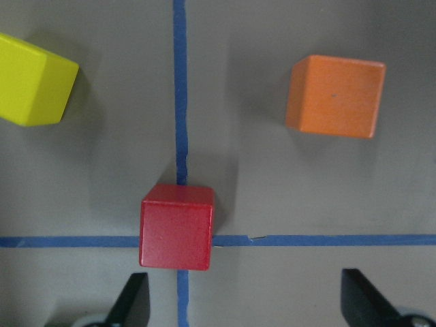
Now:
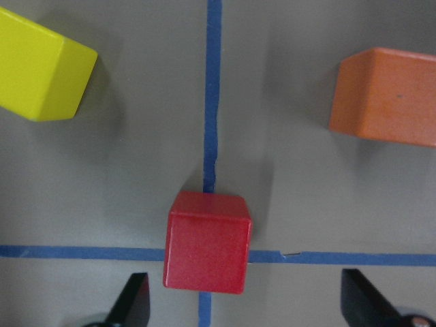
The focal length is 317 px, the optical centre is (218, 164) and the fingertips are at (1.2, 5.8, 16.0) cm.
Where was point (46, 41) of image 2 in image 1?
[31, 57]
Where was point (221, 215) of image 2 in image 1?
[187, 202]
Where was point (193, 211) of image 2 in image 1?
[162, 199]
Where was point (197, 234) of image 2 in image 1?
[167, 219]
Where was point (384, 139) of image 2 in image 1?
[323, 133]
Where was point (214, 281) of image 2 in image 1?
[182, 259]
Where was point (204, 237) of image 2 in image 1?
[173, 221]
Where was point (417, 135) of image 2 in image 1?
[351, 129]
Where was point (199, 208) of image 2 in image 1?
[168, 197]
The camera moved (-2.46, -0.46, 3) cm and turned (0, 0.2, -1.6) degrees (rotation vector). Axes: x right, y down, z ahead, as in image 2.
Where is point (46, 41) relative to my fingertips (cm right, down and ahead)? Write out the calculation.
Same point in image 1: (31, 57)
Lens distortion: small
Without the rotation = (31, 57) rotated by (0, -0.2, 1.6) degrees = (33, 52)
Parallax in x = 33 - 46 = -13 px
Pixels from centre = 33 - 218 = -185 px
Depth = (focal length * move right - pixels from centre * move ahead) / parallax = (317 * (-2.46) - (-185) * 3) / (-13) = (-779.82 - (-555)) / (-13) = -224.82 / (-13) = 17.3 cm
Right of the camera = (x - centre x) * depth / focal length = (46 - 218) * 17.3 / 317 = -9.4 cm
Down from the camera = (y - centre y) * depth / focal length = (41 - 164) * 17.3 / 317 = -6.7 cm
Offset = (right, down, depth) - fingertips = (-9.4, -6.7, 17.3) - (1.2, 5.8, 16.0) = (-10.6, -12.5, 1.3) cm
Between the fingers? no
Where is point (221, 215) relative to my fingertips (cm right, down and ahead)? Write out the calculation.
Same point in image 1: (187, 202)
Lens distortion: small
Without the rotation = (187, 202) rotated by (0, -0.2, 1.6) degrees = (185, 201)
Parallax in x = 185 - 221 = -36 px
Pixels from centre = 185 - 218 = -33 px
Depth = (focal length * move right - pixels from centre * move ahead) / parallax = (317 * (-2.46) - (-33) * 3) / (-36) = (-779.82 - (-99)) / (-36) = -680.82 / (-36) = 18.9 cm
Right of the camera = (x - centre x) * depth / focal length = (221 - 218) * 18.9 / 317 = 0.2 cm
Down from the camera = (y - centre y) * depth / focal length = (215 - 164) * 18.9 / 317 = 3.0 cm
Offset = (right, down, depth) - fingertips = (0.2, 3.0, 18.9) - (1.2, 5.8, 16.0) = (-1.0, -2.8, 2.9) cm
Between the fingers? no
